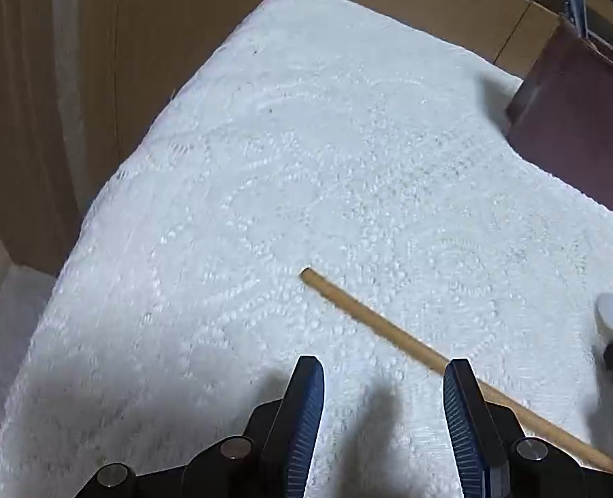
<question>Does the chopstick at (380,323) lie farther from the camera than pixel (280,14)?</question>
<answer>no</answer>
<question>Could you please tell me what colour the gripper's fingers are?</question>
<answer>Black.</answer>
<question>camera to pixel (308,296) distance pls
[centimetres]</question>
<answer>16.8</answer>
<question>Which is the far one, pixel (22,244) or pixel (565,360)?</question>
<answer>pixel (22,244)</answer>
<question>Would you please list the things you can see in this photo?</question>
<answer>I can see a thin wooden stick on a white textured cloth, a dark maroon container holding something at the top right, part of a white and dark object at the right edge, brown panels in the background, and the black gripper fingers.</answer>
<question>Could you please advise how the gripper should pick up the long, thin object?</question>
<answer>Gently grip across its narrow width.</answer>
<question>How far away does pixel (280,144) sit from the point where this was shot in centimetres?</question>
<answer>21.9</answer>
